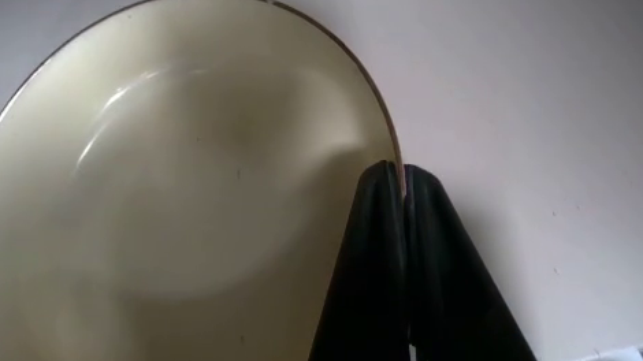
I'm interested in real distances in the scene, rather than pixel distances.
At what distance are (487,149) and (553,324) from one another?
5.9 centimetres

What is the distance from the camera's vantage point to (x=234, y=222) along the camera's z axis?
163 millimetres

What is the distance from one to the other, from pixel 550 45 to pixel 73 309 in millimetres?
188

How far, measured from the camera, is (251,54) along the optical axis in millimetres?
167

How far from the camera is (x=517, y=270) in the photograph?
0.447ft

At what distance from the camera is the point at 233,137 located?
6.63 inches

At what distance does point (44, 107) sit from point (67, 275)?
61 millimetres

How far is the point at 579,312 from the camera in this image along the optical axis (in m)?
0.128

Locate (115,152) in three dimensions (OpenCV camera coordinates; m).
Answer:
(-0.077, -0.011, 0.179)

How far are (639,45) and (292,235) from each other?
0.134m

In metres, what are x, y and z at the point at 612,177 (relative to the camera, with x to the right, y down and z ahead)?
(0.092, -0.001, 0.135)

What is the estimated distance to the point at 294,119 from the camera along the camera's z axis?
0.530 ft

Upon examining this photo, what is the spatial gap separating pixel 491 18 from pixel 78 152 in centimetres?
16.1

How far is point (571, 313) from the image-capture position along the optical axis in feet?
0.422

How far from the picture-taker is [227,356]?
151 millimetres

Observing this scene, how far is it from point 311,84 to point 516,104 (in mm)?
71

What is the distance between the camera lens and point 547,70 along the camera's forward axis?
0.149 metres

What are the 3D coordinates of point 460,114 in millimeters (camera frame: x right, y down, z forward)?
(49, -23, 154)
